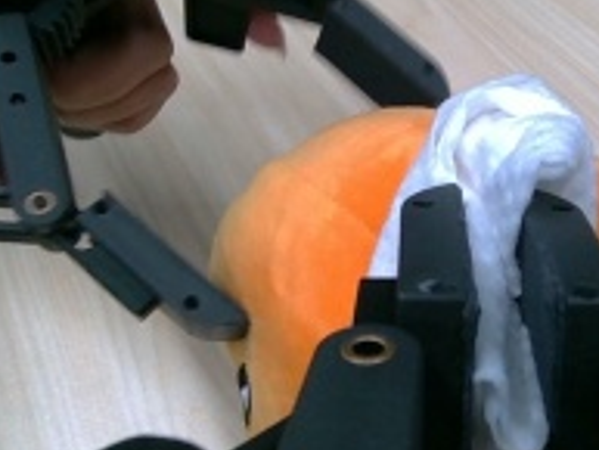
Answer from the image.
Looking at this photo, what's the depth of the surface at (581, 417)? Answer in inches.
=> 2.8 inches
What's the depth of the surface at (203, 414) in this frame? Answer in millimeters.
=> 237 millimeters
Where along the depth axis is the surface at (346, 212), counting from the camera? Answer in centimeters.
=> 11.1 centimeters
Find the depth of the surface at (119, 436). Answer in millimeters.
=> 238 millimeters
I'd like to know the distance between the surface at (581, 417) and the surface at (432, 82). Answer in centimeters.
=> 11.6 centimeters
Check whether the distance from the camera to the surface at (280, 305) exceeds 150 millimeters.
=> no
